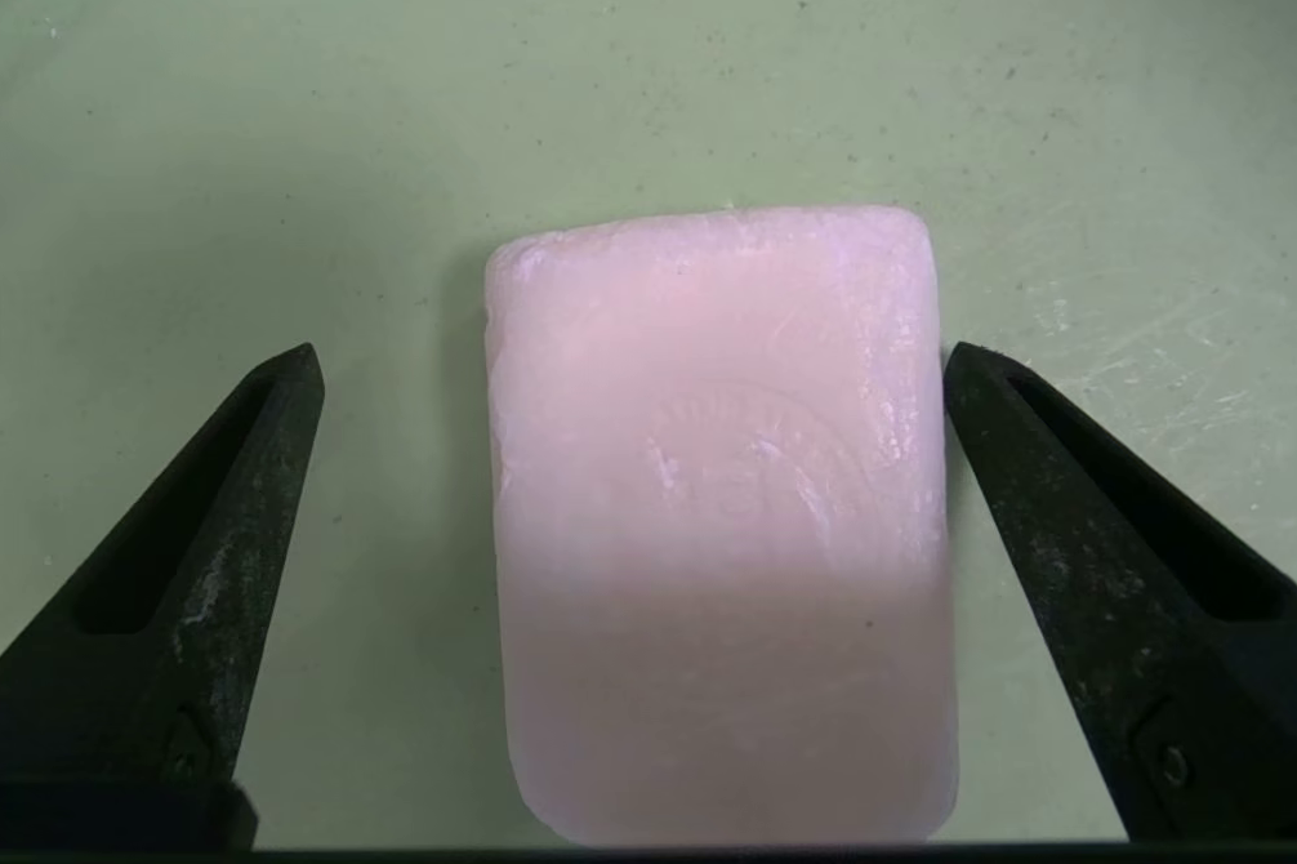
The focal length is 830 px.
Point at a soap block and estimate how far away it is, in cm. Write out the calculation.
Position in the image: (714, 343)
Edge pixels: (496, 541), (944, 520)
Size in the image = sqrt((944 - 496)^2 + (541 - 520)^2) = 448 px
Physical size: about 5.6 cm
Depth = focal length * physical size / size in the image = 830 * 5.6 / 448 = 10.4 cm
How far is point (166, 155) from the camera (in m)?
0.143
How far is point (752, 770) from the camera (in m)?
0.104
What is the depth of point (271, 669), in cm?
14.3
